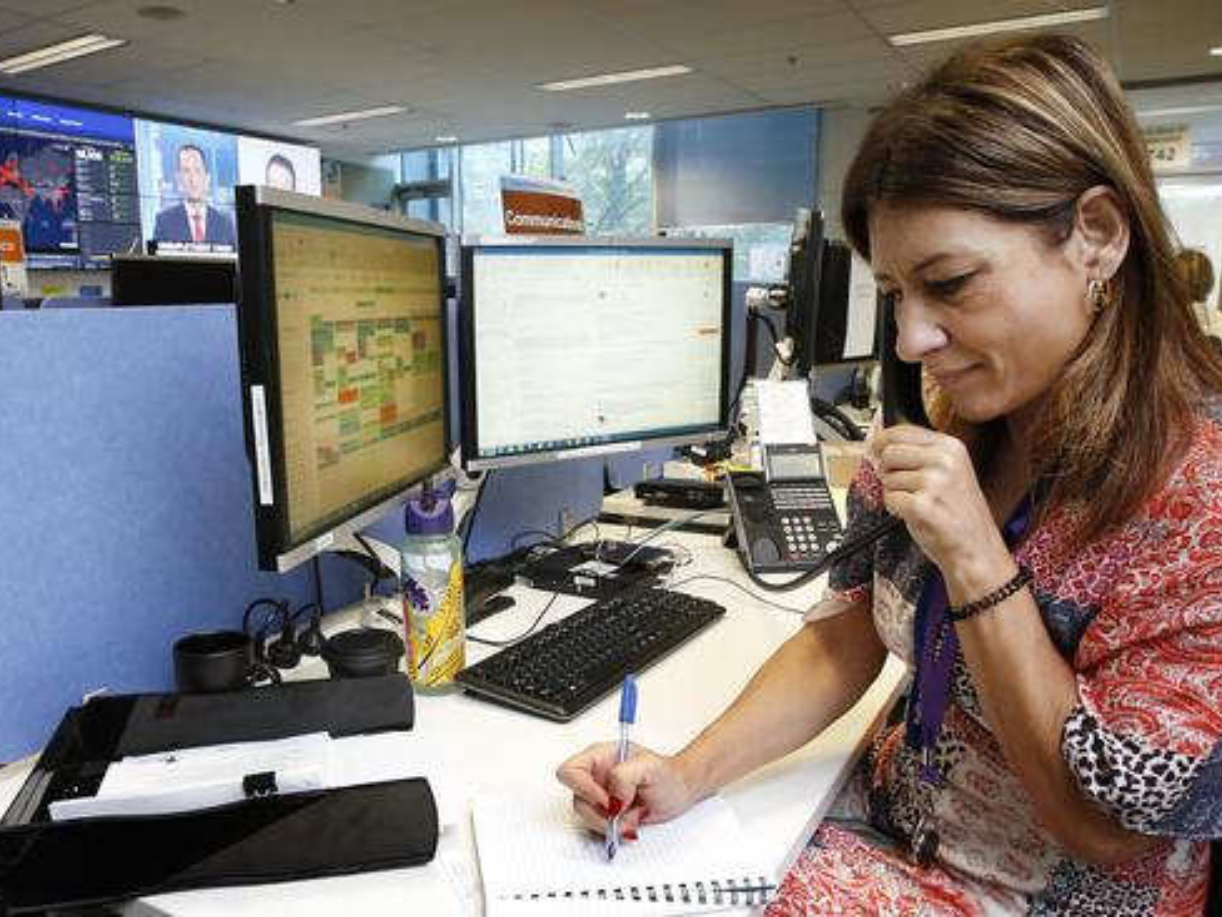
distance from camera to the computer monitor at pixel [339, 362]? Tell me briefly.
The depth is 1.073 m.
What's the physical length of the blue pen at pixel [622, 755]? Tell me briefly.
Maybe 0.145 m.
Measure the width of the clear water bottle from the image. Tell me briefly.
About 0.058 m, judging by the image.
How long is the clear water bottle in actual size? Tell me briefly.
That's around 0.193 m.
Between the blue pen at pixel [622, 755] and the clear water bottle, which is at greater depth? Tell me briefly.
That would be the clear water bottle.
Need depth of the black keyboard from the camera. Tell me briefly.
The camera is 1.159 m from the black keyboard.
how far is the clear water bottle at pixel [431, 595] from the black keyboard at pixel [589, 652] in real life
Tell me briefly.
I'd say 0.185 m.
